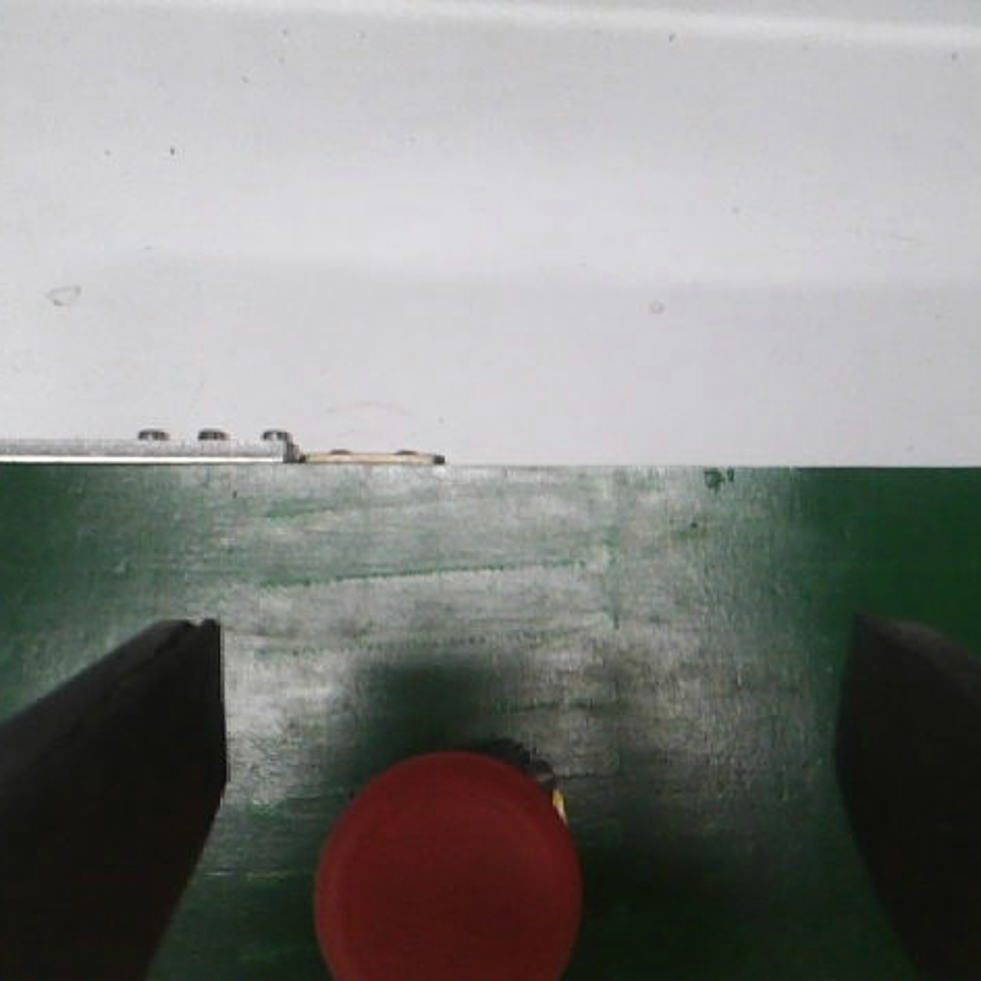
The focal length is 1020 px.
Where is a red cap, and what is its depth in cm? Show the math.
Location: (449, 882)
Edge pixels: (319, 875), (578, 875)
Apparent size = 578 − 319 = 259 px
True size ≈ 3.8 cm
Depth = focal length × true size ÷ apparent size = 1020 × 3.8 ÷ 259 = 15.0 cm
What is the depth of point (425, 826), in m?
0.150
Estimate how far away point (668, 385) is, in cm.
31.2
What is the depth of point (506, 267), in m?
0.321
